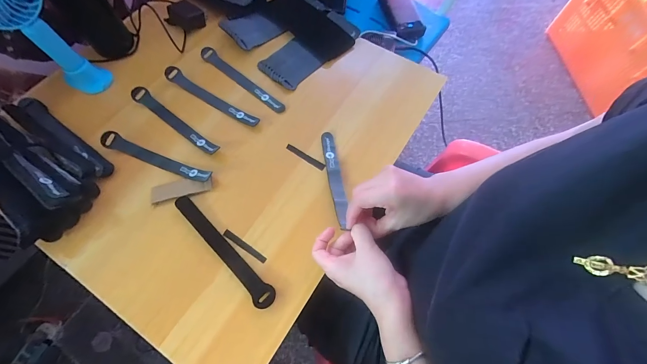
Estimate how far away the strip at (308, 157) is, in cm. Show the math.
Endpoints: (286, 146), (324, 168)
Actual size ≈ 6.8 cm
Apparent size = sqrt((324 - 286)^2 + (168 - 146)^2) = 44 px
Focal length ≈ 280 px
Distance from the camera = focal length * actual size / apparent size = 280 * 6.8 / 44 = 43.3 cm
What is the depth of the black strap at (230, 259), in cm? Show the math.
Endpoints: (184, 196), (271, 305)
Actual size ≈ 18.8 cm
Apparent size = sqrt((271 - 184)^2 + (305 - 196)^2) = 139 px
Distance from the camera = focal length * actual size / apparent size = 280 * 18.8 / 139 = 37.9 cm
